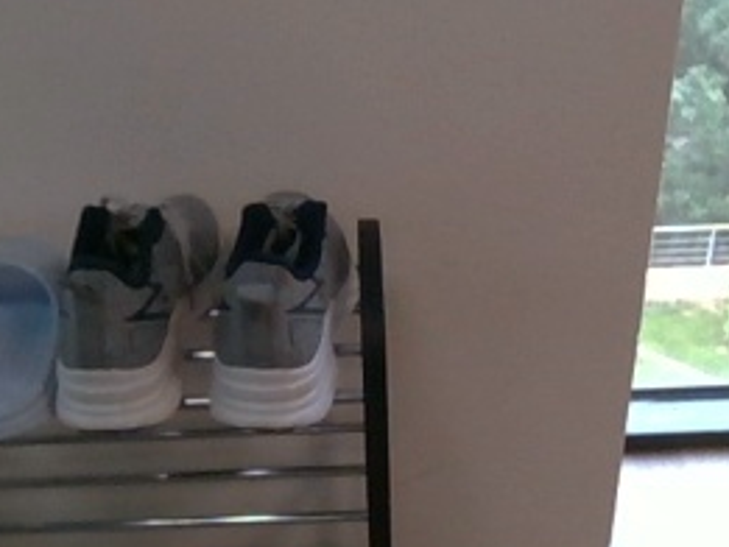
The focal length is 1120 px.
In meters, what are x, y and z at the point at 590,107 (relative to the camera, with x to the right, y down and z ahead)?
(0.150, -0.109, 0.746)

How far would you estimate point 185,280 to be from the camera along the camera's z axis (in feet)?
2.37

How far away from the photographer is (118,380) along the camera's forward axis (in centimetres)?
70.4

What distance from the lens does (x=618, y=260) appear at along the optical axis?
0.81 meters

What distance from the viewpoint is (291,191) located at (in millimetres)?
745

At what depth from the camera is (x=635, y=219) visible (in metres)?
0.79

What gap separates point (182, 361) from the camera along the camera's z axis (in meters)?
0.81

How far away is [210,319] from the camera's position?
30.56 inches

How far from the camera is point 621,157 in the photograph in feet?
2.51

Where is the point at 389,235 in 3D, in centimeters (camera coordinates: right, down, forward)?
(1.7, -2.5, 77.1)

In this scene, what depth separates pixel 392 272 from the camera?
0.79 meters
